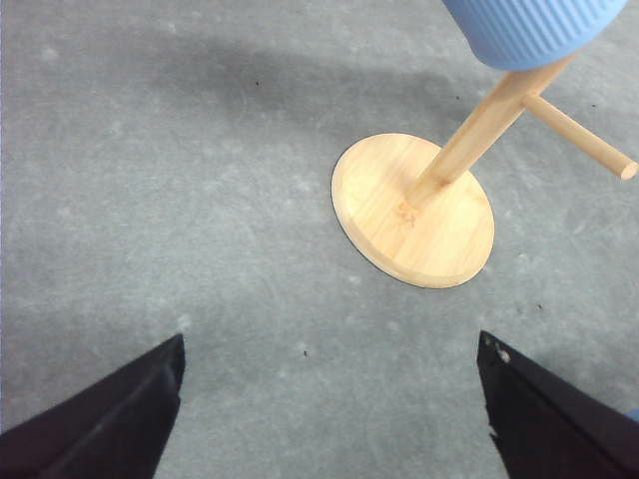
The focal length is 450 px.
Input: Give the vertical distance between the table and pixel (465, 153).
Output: 8.6 centimetres
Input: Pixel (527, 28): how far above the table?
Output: 19.6 centimetres
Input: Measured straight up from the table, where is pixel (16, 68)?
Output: 0.0 centimetres
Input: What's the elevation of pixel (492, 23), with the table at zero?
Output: 19.0 centimetres
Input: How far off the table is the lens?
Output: 28.9 centimetres
